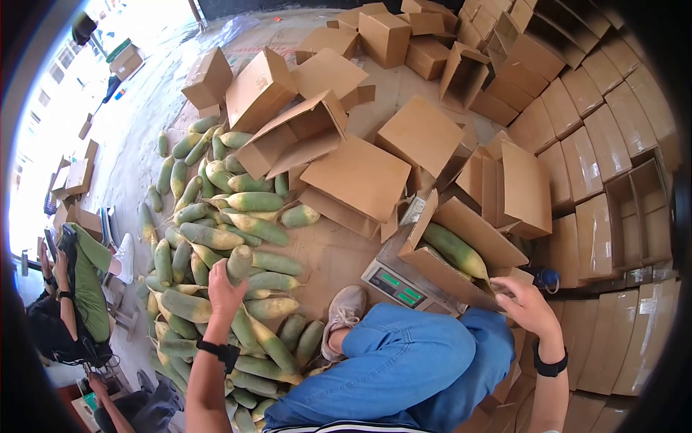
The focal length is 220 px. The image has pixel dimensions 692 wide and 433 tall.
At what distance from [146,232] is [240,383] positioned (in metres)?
0.68

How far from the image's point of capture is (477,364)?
0.833ft

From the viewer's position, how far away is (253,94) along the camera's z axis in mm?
621

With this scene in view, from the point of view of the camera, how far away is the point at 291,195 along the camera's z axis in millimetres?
725

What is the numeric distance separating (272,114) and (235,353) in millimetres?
756

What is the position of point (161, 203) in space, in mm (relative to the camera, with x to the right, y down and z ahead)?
(-793, -66, 685)

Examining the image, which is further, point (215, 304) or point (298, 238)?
point (298, 238)

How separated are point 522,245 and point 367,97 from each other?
88.3 cm

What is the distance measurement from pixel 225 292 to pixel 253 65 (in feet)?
2.53

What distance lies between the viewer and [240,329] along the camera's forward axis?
0.52 m

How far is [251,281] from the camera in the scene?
0.60 metres

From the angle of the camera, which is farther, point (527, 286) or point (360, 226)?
point (360, 226)

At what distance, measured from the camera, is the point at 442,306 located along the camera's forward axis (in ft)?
2.01

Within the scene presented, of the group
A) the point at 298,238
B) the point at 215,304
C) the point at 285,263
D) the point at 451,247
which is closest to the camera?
the point at 215,304

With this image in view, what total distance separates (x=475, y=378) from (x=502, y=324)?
0.376ft

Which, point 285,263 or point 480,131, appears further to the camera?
point 480,131

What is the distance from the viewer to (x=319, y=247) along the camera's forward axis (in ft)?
2.33

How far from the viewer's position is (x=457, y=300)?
587 mm

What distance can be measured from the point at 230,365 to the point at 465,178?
83.6cm

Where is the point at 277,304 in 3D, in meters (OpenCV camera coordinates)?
(-0.207, 0.247, 0.587)

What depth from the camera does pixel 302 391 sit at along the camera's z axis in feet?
1.07

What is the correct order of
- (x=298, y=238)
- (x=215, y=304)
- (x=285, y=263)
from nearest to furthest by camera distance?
(x=215, y=304) < (x=285, y=263) < (x=298, y=238)

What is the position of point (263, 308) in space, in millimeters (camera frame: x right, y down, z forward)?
(-254, 264, 585)
